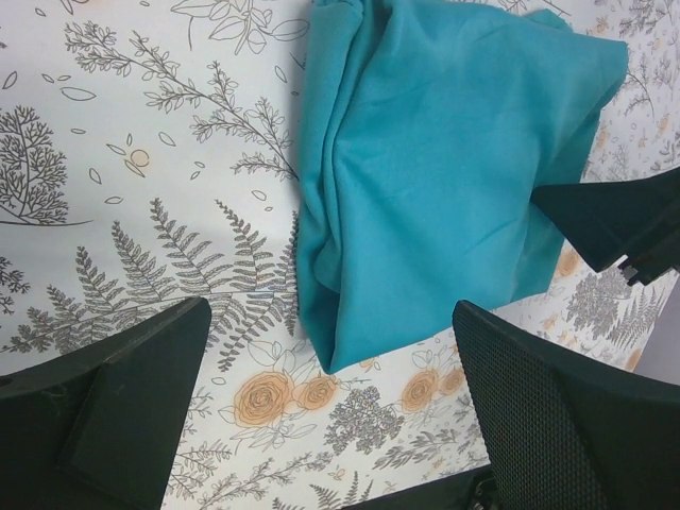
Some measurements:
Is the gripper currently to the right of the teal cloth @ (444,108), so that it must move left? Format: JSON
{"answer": false}
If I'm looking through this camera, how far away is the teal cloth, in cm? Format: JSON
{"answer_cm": 22.5}
